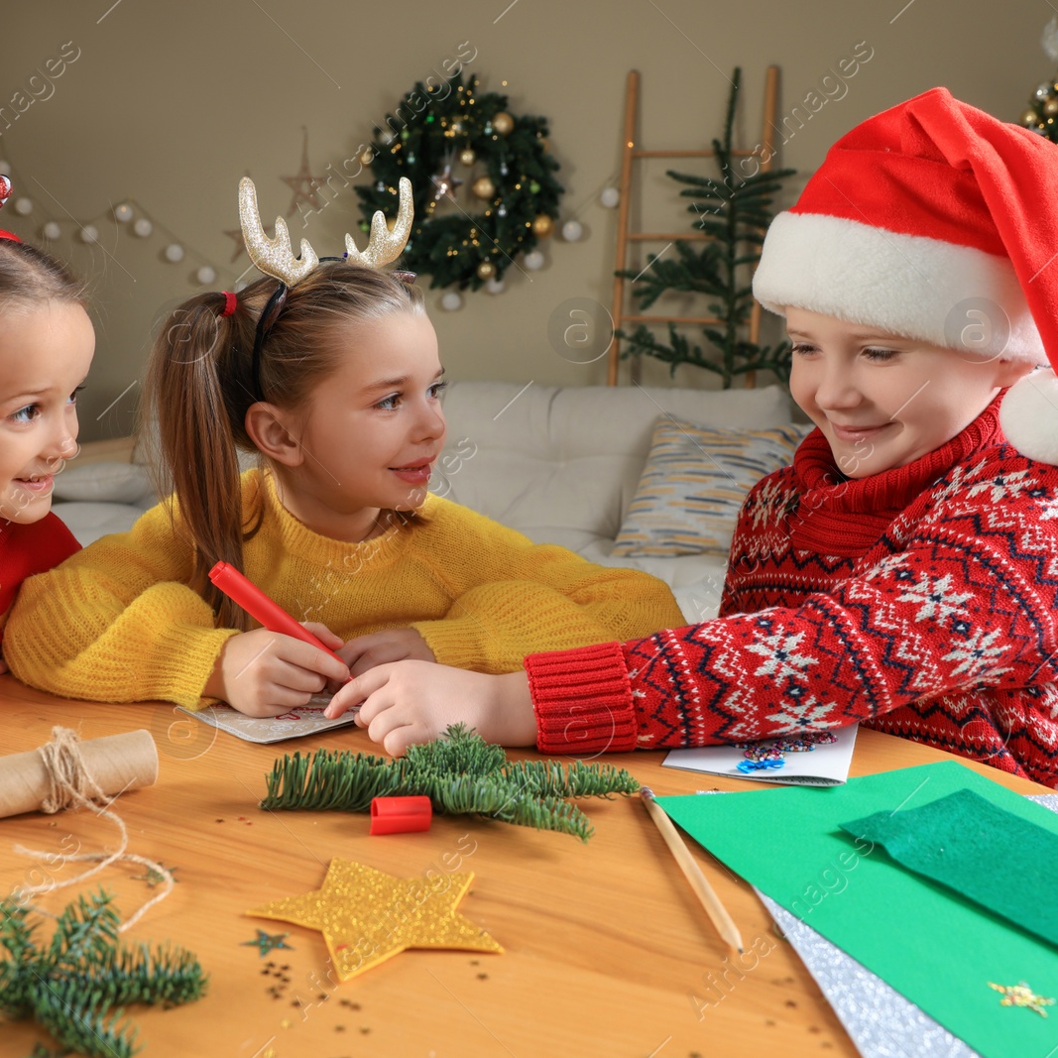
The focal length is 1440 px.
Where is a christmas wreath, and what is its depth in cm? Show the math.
Pixel: (493, 190)
Endpoints: (418, 81), (502, 277)
Size in the image = sqrt((502 - 418)^2 + (277 - 81)^2) = 213 px
Real size: about 48.4 cm
Distance from the camera = focal length * real size / size in the image = 1440 * 48.4 / 213 = 327.2 cm
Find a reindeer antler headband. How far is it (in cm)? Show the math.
Pixel: (307, 257)
Endpoints: (223, 306), (413, 203)
Size in the image = sqrt((413 - 223)^2 + (306 - 203)^2) = 216 px
Real size: about 17.5 cm
Distance from the camera = focal length * real size / size in the image = 1440 * 17.5 / 216 = 116.7 cm
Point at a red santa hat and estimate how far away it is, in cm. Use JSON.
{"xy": [959, 261], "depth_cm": 91.8}
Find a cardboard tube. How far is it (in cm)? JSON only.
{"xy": [34, 780], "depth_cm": 75.8}
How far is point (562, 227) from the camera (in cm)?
332.2
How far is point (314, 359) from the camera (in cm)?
113.4
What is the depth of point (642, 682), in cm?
85.8
